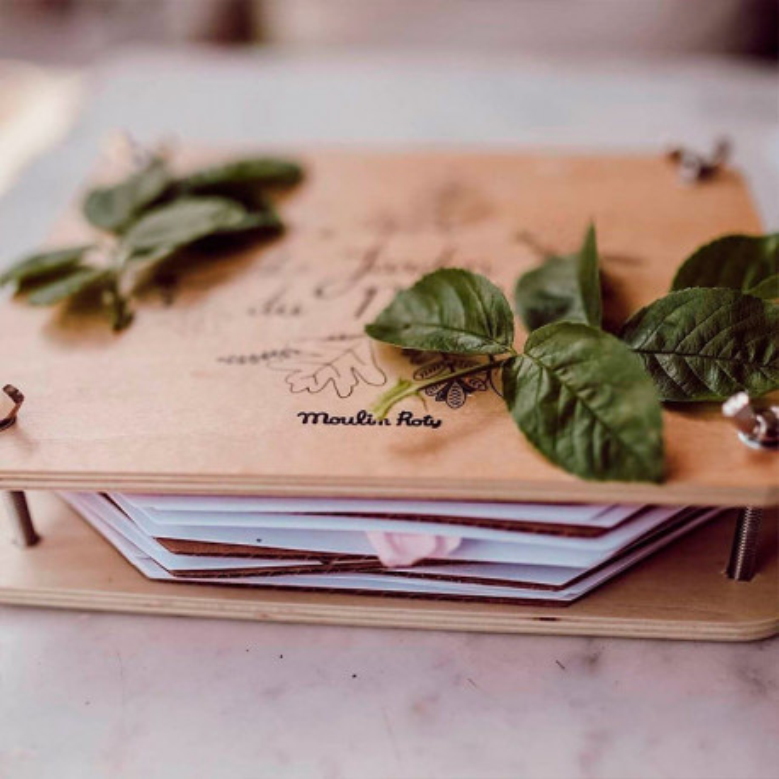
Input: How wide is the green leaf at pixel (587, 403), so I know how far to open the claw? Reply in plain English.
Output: To grasp the green leaf at pixel (587, 403), the gripper must open about 3 cm.
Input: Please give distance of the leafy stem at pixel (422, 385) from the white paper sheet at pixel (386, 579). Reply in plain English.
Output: The Euclidean distance from the leafy stem at pixel (422, 385) to the white paper sheet at pixel (386, 579) measures 5 cm.
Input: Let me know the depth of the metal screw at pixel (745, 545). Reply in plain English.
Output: The metal screw at pixel (745, 545) has a depth from the camera of 36 cm.
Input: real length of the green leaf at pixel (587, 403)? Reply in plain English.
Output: The overall length of the green leaf at pixel (587, 403) works out to 4 cm.
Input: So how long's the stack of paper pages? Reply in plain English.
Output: Lengthwise, the stack of paper pages comes in at around 15 cm.
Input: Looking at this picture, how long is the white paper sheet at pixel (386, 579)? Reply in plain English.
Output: The longest visible dimension of the white paper sheet at pixel (386, 579) is 15 cm.
